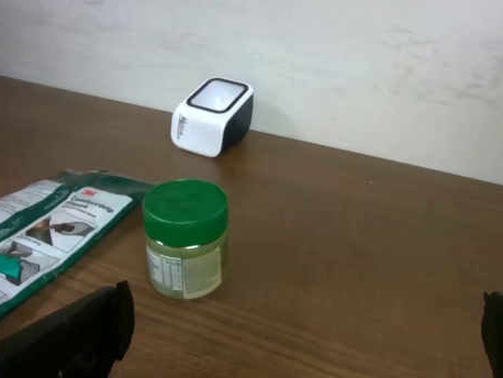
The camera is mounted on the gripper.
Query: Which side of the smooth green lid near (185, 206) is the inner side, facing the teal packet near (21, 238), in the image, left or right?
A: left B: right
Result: A: left
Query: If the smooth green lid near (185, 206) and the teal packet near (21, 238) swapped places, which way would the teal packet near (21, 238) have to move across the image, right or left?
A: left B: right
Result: B: right
